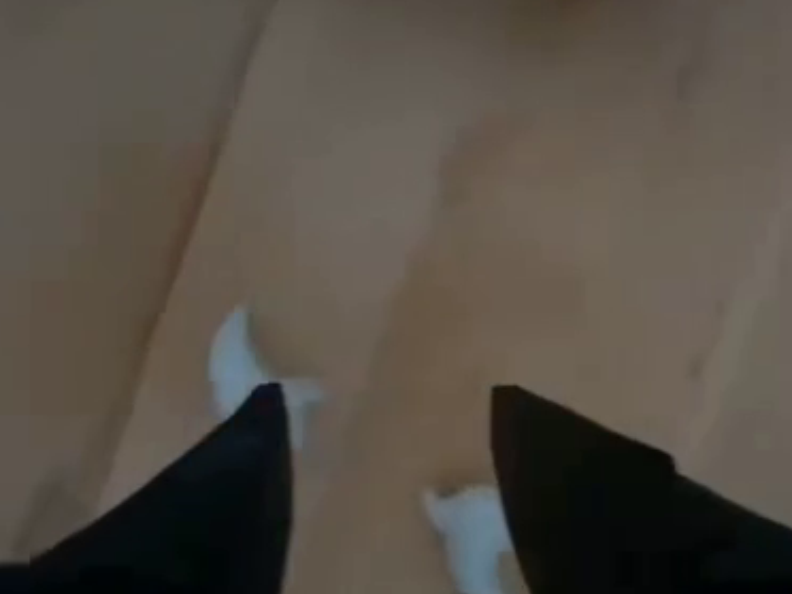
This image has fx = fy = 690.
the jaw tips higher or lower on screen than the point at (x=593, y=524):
higher
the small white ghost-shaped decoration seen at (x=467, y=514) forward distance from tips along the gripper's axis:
4.0 cm
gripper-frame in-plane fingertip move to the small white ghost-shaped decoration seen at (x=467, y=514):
2.0 cm to the right; 5.0 cm down
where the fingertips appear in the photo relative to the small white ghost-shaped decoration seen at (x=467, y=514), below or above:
above
